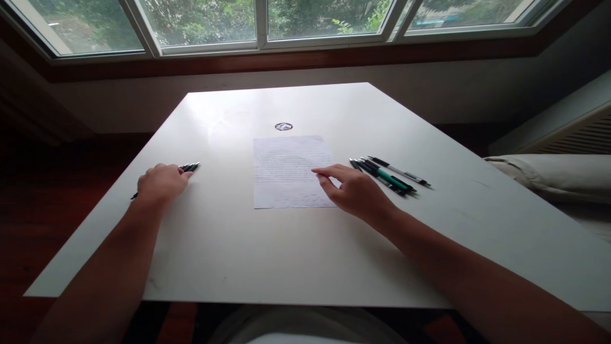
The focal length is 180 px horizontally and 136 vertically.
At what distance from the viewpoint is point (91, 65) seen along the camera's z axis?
78.6 cm

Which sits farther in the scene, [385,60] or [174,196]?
[385,60]

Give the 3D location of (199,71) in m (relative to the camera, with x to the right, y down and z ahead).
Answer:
(-0.734, -0.959, 1.061)

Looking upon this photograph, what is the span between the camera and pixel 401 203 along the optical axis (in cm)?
43.7

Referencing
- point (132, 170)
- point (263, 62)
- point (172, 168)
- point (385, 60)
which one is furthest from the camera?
point (385, 60)

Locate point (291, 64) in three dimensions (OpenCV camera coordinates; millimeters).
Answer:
(-83, -983, 1186)

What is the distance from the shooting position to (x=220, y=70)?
1.10 metres

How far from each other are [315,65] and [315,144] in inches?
44.43

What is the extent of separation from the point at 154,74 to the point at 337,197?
1.62 m

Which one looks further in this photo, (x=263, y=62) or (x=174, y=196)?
(x=263, y=62)

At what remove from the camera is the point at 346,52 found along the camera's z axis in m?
1.16

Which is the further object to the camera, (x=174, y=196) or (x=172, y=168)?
(x=172, y=168)

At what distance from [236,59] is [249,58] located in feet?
0.29

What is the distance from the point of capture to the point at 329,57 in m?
1.19

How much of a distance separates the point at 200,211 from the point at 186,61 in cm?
135.8

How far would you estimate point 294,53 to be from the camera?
3.608ft

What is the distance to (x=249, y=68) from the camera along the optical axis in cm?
114.6

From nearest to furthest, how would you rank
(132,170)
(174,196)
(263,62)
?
1. (174,196)
2. (132,170)
3. (263,62)

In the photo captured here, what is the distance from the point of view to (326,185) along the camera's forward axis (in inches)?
13.62

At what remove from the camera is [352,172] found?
0.33 metres

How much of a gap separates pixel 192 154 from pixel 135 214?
27.6 cm

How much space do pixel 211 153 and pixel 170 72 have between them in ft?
4.01

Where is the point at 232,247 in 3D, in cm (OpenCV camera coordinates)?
(-14.3, 19.7, 34.7)
